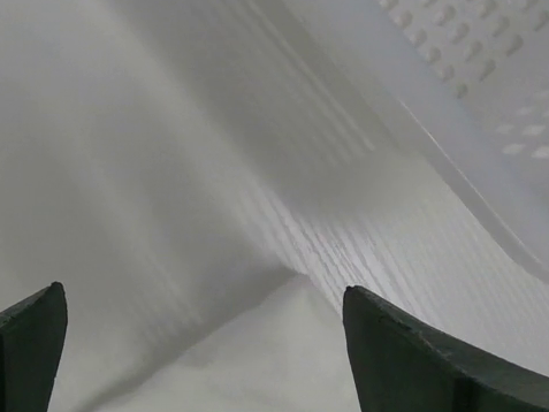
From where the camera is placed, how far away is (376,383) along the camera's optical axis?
12.0cm

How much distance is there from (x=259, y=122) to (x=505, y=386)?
0.485ft

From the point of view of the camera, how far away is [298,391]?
212 mm

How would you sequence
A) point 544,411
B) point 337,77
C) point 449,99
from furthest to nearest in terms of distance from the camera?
point 337,77, point 449,99, point 544,411

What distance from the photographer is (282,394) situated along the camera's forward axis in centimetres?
21.1

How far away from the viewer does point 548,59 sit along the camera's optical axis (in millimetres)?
229

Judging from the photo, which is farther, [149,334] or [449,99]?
[149,334]

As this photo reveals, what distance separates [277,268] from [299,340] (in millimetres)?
32

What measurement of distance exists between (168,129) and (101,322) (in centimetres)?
8.4

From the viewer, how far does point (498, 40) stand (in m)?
0.23

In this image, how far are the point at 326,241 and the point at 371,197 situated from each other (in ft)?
0.09

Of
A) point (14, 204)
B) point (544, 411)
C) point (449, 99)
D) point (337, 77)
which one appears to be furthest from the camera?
point (337, 77)

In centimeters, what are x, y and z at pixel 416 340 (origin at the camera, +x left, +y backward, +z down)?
(-2.8, -10.4, 2.7)

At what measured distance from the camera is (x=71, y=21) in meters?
0.19

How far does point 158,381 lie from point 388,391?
0.12 metres

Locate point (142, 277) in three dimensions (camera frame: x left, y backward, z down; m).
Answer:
(0.055, -0.200, 0.030)

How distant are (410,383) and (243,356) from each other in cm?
11.7

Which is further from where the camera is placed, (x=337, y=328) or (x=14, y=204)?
(x=337, y=328)

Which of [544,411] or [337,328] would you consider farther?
[337,328]

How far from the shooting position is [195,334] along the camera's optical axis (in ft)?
0.67

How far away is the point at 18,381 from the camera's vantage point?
0.340 feet

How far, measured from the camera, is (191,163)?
0.20 m

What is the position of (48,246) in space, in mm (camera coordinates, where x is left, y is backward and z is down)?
(92, -193, 17)
